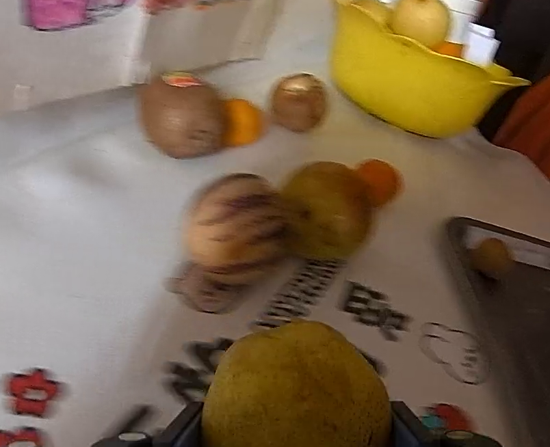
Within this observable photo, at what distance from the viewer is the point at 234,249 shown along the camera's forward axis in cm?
20.9

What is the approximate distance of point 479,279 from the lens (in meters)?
0.312

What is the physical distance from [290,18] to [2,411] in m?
0.429

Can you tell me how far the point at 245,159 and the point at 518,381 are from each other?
0.714 feet

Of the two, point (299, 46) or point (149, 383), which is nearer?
point (149, 383)

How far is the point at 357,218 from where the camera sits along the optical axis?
24.5 centimetres

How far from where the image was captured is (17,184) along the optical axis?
23.8 cm

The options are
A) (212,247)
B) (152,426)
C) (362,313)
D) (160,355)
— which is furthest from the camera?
(362,313)

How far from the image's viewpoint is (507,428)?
0.696ft

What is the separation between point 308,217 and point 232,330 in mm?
64

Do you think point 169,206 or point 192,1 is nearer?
point 169,206

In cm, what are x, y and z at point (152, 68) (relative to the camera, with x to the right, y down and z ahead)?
(-7.8, -10.1, 31.1)

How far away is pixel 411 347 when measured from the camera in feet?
0.787

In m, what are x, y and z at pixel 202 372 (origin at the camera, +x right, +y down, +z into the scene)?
(-0.028, 0.057, 0.188)

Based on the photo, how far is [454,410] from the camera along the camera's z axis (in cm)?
21.3

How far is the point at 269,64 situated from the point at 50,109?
0.875 ft

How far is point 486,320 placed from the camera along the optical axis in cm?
26.4

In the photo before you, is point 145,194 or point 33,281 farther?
point 145,194

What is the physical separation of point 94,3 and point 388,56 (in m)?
0.273

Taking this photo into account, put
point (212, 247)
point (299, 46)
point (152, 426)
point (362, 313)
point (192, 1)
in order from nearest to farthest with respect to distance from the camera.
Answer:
1. point (152, 426)
2. point (212, 247)
3. point (362, 313)
4. point (192, 1)
5. point (299, 46)

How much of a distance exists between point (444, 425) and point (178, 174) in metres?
0.201

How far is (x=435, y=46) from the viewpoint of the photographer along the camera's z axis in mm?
405

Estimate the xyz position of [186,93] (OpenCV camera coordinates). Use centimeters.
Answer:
(-5.2, -7.7, 28.9)
